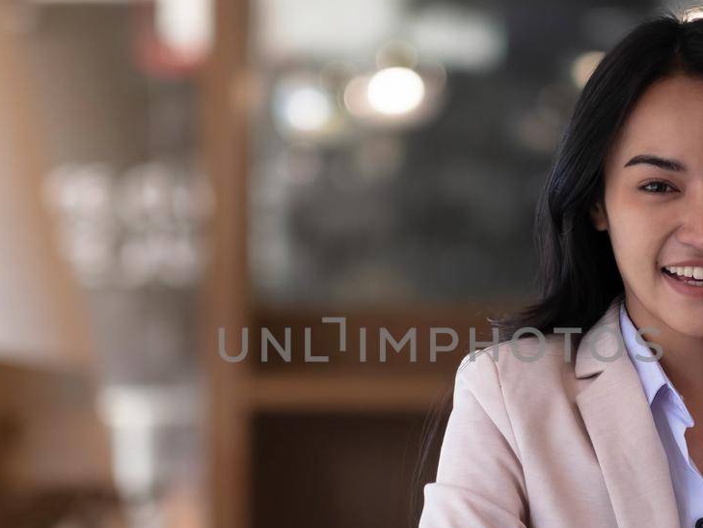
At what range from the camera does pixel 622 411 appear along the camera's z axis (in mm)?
1448

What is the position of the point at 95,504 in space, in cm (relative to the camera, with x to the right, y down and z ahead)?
(-62, 58, 393)

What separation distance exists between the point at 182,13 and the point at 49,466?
208 centimetres

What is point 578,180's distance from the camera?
1.51 meters

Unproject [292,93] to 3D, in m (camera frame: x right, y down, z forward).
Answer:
(-0.23, -0.67, 6.36)

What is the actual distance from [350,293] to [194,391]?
1.21 metres

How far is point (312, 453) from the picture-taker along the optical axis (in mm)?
3229

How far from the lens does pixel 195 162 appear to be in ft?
17.5

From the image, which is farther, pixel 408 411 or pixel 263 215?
pixel 263 215

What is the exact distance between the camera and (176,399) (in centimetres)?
519

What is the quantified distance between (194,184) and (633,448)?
13.2 feet

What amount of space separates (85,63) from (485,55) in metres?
2.01

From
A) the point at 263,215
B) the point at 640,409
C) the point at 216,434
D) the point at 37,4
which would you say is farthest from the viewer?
the point at 263,215

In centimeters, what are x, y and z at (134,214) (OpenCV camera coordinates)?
(-69, -15, 518)

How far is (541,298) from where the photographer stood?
5.19 ft

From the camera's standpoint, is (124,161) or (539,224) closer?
(539,224)

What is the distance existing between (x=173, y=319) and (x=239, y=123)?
2.27 metres

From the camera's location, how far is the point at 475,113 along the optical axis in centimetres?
655

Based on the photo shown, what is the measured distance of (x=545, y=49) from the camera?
6645 mm

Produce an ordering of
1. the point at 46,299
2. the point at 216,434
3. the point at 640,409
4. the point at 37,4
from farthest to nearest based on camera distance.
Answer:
the point at 37,4
the point at 46,299
the point at 216,434
the point at 640,409

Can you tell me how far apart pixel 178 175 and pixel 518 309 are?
380 centimetres

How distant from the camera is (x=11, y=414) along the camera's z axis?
11.3 feet

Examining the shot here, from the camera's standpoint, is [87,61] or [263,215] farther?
[263,215]
